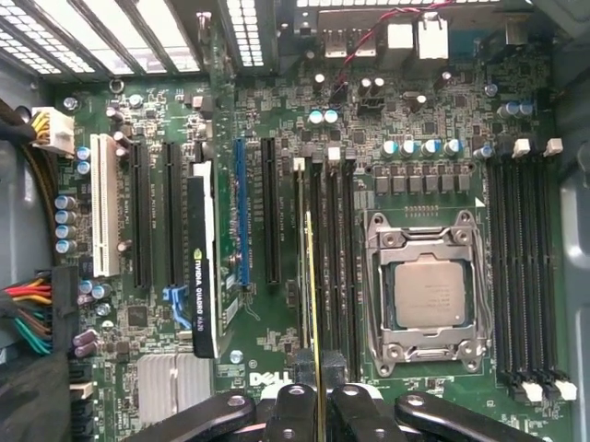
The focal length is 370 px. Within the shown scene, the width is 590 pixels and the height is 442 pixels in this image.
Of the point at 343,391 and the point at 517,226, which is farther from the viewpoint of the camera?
the point at 517,226

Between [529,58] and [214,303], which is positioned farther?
[529,58]

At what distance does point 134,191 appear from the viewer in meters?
0.22

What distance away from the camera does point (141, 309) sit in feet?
0.75

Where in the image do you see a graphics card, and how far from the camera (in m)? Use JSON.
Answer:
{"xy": [205, 267], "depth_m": 0.162}

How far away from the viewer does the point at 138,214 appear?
0.746 ft

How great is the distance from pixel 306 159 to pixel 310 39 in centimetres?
7.3

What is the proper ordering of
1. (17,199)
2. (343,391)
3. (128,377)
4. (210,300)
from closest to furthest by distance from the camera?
1. (343,391)
2. (210,300)
3. (17,199)
4. (128,377)

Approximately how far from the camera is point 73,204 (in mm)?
228

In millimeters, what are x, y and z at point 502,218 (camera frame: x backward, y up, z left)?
(-233, 5, -135)

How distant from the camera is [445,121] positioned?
234 millimetres

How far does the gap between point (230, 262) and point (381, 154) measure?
0.395 ft

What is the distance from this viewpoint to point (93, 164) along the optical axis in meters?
0.21

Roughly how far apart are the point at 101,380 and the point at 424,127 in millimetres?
261

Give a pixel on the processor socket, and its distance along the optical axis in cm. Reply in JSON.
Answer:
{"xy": [424, 290], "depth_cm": 22.5}

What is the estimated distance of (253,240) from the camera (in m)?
0.23

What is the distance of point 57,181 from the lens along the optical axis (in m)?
0.23

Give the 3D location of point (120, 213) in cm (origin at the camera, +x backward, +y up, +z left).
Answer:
(-22.9, 0.8, 10.9)

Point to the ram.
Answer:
[314,314]

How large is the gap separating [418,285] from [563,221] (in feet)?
0.35
